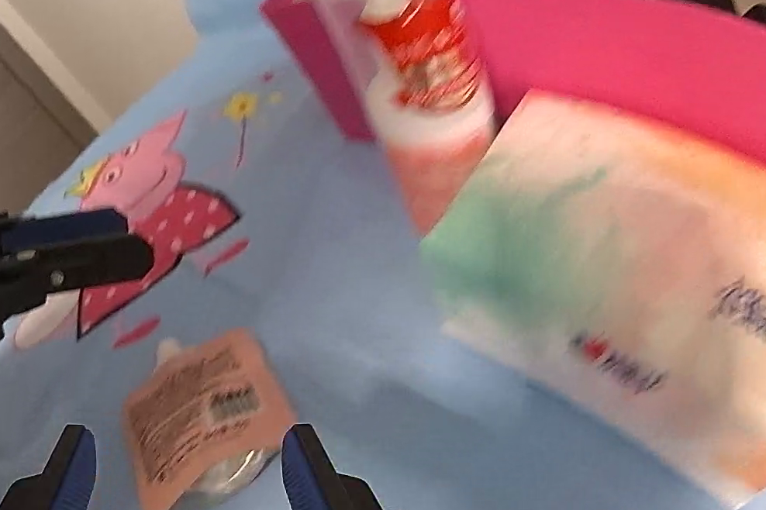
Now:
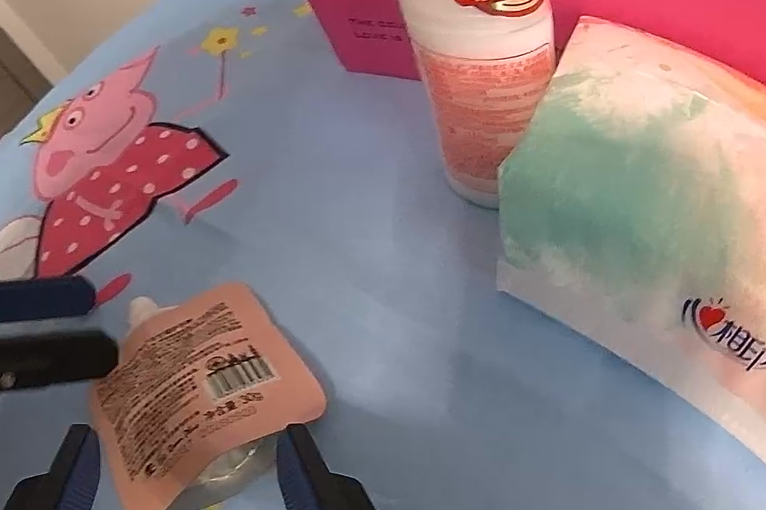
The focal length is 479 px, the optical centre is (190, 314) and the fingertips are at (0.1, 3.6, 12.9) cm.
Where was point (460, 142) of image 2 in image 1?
[416, 212]
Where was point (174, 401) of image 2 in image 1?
[184, 424]
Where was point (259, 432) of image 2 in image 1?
[244, 450]
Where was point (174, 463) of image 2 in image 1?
[178, 473]
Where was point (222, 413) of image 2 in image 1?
[217, 435]
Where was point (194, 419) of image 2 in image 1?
[196, 439]
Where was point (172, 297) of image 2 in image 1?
[191, 340]
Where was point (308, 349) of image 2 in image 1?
[289, 386]
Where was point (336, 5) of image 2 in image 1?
[332, 84]
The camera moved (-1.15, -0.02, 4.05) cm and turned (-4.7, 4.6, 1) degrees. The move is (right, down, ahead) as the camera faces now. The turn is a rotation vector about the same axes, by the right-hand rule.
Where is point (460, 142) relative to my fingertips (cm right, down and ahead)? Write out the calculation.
In image 1: (416, 212)
Lens distortion: too large to triangulate
Depth by eye ≈ 12.3 cm
Right of the camera ≈ 8.3 cm
Down from the camera ≈ -5.3 cm
From the fingertips = (right, down, depth) − fingertips = (8.3, -5.3, 12.3) − (0.1, 3.6, 12.9) = (8.2, -8.9, -0.6) cm
Between the fingers? no
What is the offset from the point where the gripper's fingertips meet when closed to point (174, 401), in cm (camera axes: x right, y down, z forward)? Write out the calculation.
In image 1: (184, 424)
Lens distortion: small
With the camera's turn undone = (184, 424) rotated by (4.7, -4.6, -1) degrees = (147, 384)
Parallax in x = 147 − 174 = -27 px
Pixels from centre = 147 − 190 = -43 px
Depth = (focal length × move right − pixels from centre × move ahead) ÷ parallax = (479 × (-1.15) − (-43) × 4.05) ÷ (-27) = (-550.85 − (-174.15)) ÷ (-27) = -376.7 ÷ (-27) = 14.0 cm
Right of the camera = (x − centre x) × depth ÷ focal length = (174 − 190) × 14.0 ÷ 479 = -0.5 cm
Down from the camera = (y − centre y) × depth ÷ focal length = (401 − 314) × 14.0 ÷ 479 = 2.5 cm
From the fingertips = (right, down, depth) − fingertips = (-0.5, 2.5, 14.0) − (0.1, 3.6, 12.9) = (-0.6, -1.1, 1.1) cm
Between the fingers? maybe
